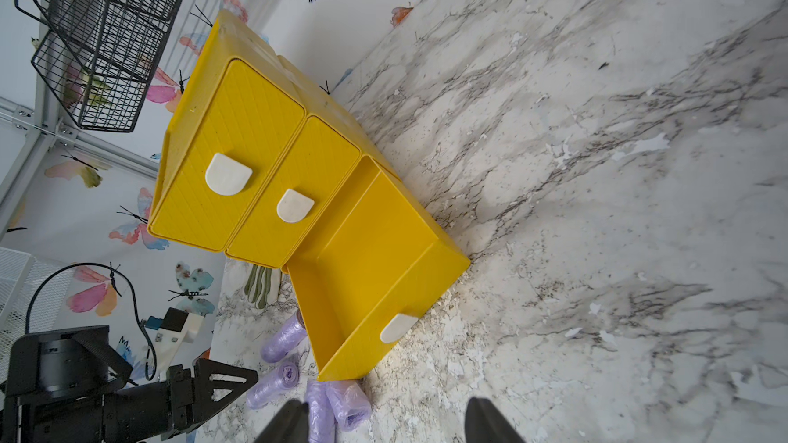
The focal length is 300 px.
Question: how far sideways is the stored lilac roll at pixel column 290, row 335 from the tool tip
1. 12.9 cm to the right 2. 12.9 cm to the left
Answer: 2

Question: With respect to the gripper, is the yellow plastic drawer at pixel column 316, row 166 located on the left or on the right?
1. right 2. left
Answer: 2

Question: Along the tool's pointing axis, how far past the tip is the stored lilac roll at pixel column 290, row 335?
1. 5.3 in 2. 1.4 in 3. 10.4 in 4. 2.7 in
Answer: 3

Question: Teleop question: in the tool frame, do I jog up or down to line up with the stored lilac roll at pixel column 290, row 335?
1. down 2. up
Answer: 1

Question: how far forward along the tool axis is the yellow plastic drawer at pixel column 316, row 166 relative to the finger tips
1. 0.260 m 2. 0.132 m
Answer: 1

